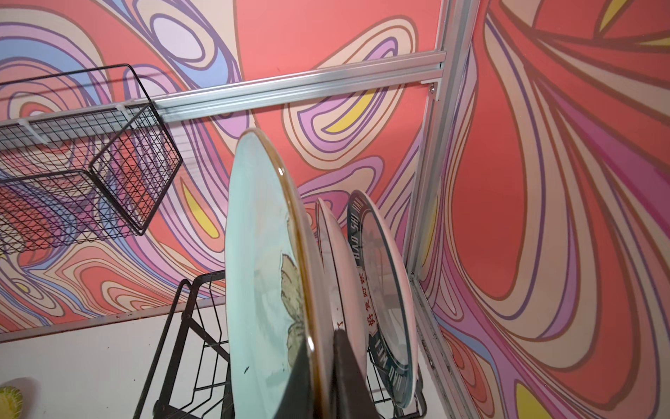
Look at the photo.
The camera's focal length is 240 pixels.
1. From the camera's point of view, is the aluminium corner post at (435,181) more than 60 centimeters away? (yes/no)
No.
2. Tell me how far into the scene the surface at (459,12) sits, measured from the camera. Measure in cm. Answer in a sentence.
Measured from the camera, the surface at (459,12) is 30.7 centimeters away.
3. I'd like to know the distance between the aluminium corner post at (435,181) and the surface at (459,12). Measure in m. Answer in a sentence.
Measured in 3D, the distance from the aluminium corner post at (435,181) to the surface at (459,12) is 0.243 meters.
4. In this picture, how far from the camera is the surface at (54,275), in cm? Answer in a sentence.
In camera coordinates, the surface at (54,275) has a depth of 51.6 centimeters.
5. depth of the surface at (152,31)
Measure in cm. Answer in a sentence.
The distance between the lens and the surface at (152,31) is 30.5 centimeters.
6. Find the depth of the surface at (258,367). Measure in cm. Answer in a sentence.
Relative to the camera, the surface at (258,367) sits at a depth of 17.4 centimeters.
